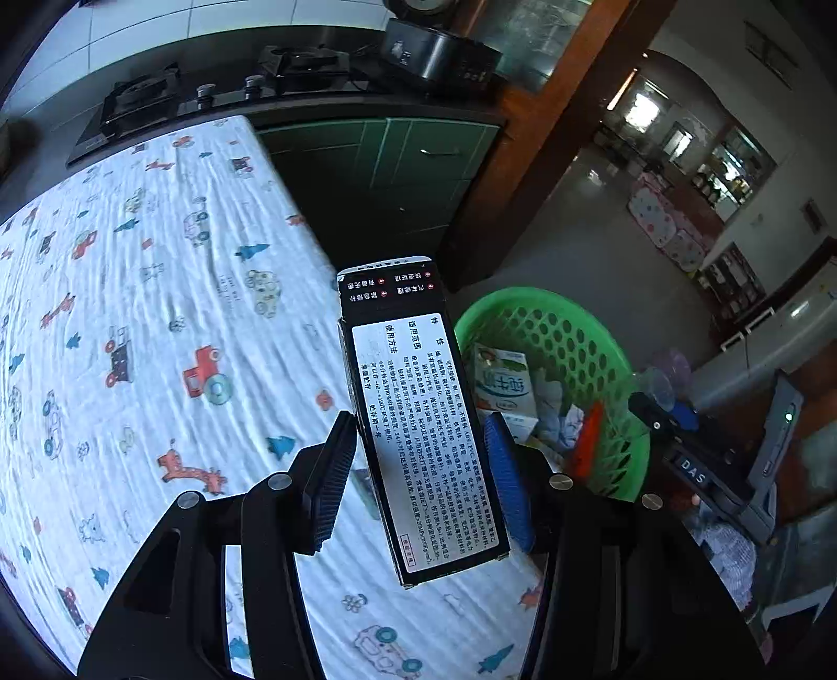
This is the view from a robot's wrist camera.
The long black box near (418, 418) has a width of 1.7 inches.
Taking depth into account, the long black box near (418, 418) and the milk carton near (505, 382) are 8.9 inches apart.
